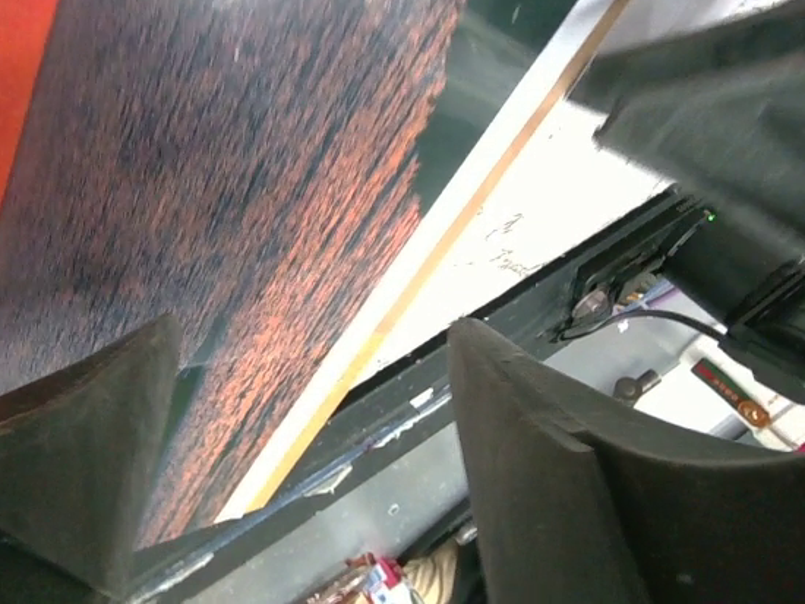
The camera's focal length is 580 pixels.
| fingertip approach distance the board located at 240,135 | 3 centimeters |
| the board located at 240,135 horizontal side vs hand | Left |
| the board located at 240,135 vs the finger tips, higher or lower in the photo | Higher |
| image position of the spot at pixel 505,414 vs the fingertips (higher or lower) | Lower |
